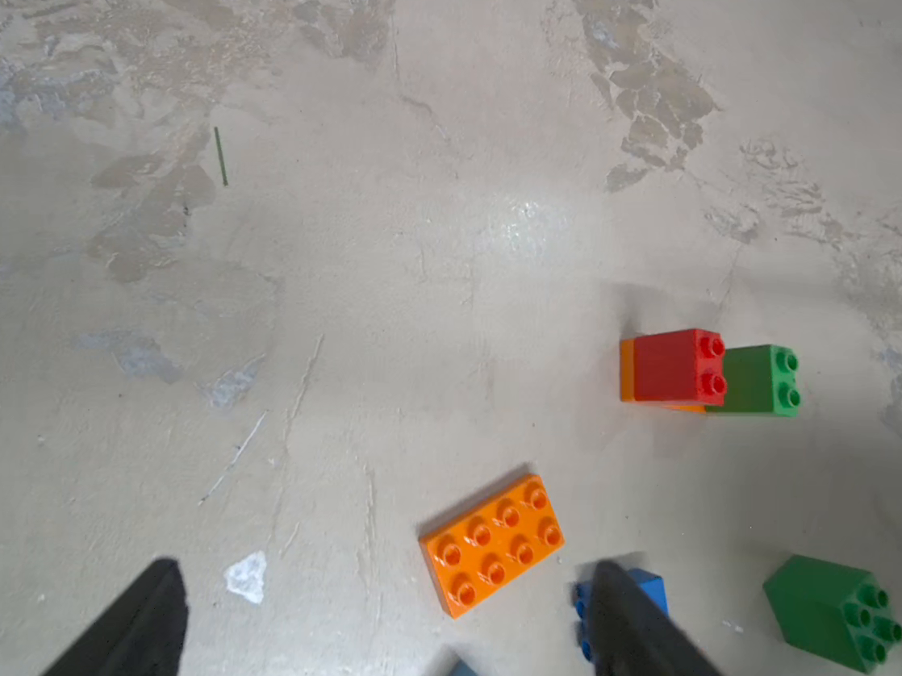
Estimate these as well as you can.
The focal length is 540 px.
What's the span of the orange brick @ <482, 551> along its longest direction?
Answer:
Approximately 6.3 cm.
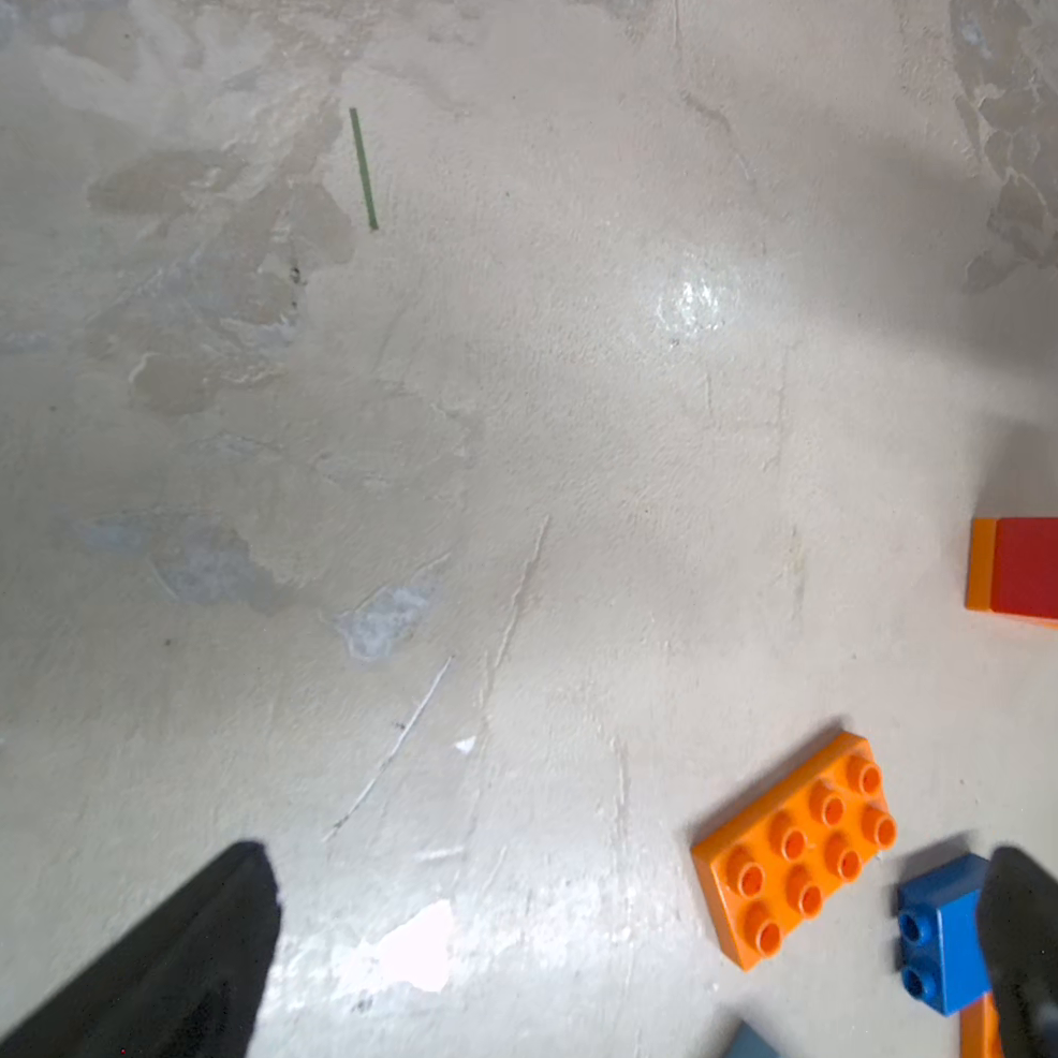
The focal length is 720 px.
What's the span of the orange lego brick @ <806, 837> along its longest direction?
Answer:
Approximately 6.0 cm.
